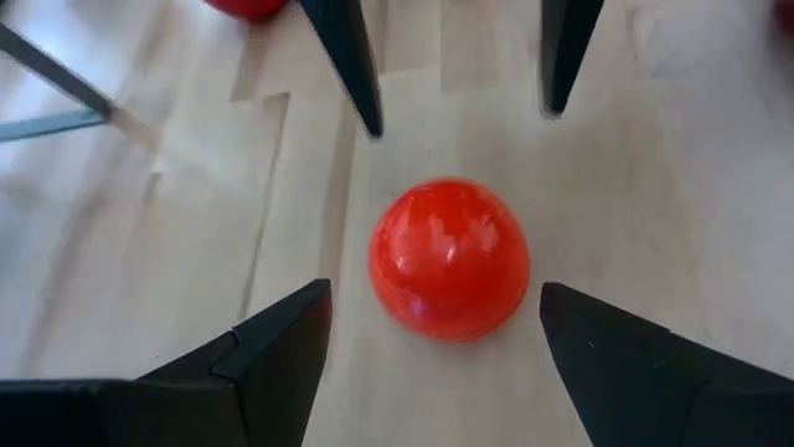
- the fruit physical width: 5.1 centimeters.
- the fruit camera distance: 12.0 centimeters.
